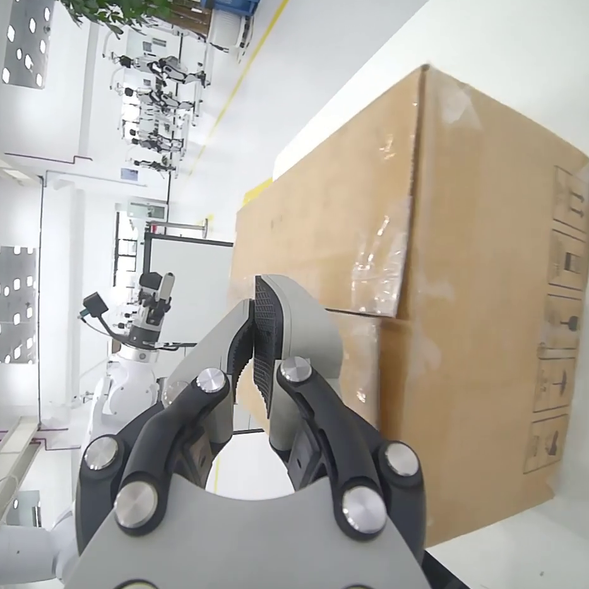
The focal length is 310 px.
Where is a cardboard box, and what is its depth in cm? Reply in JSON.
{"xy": [442, 214], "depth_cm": 14.3}
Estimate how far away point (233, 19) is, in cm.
299.0
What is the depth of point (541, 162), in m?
0.165
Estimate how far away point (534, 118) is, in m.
0.222
